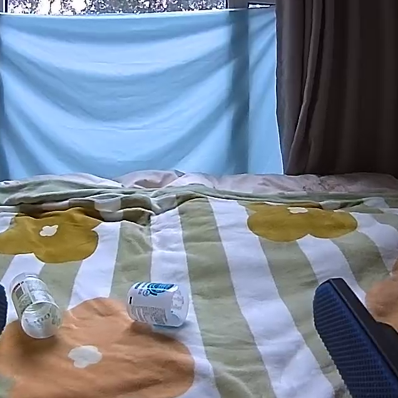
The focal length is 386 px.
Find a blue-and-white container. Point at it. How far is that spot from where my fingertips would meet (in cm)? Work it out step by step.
Where the fingertips would meet: at (160, 282), depth ≈ 12.9 cm
Blue-and-white container: at (156, 304), depth ≈ 51.8 cm
Ahead = object depth - fingertip depth = 51.8 - 12.9 = 38.9 cm
Right of the fingertips ≈ -0.2 cm
Down from the fingertips ≈ 14.4 cm
Total distance = sqrt(ahead^2 + right^2 + down^2) = sqrt(38.9^2 + (-0.2)^2 + 14.4^2) = 41.5 cm
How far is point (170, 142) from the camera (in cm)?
140.6
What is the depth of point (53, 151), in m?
1.403
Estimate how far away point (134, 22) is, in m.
1.305
